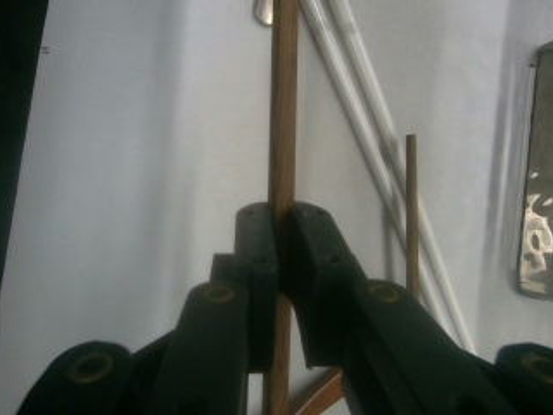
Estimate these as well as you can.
**Question:** How far is pixel (120, 325) from where the picture was taken in cm? Round it.
**Answer:** approx. 15 centimeters

**Question:** How far apart, point to point, are pixel (135, 229) and pixel (325, 99) in cm? Round it.
**Answer:** approx. 11 centimeters

**Question:** At what distance from the camera does pixel (332, 211) appear in cm? Round it.
**Answer:** approx. 19 centimeters

**Question:** Tell me how far it is between pixel (120, 325) and pixel (332, 211). Answer in cm. Round it.
**Answer:** approx. 11 centimeters

**Question:** How far away from the viewer does pixel (135, 229) sit in cm? Round it.
**Answer:** approx. 16 centimeters

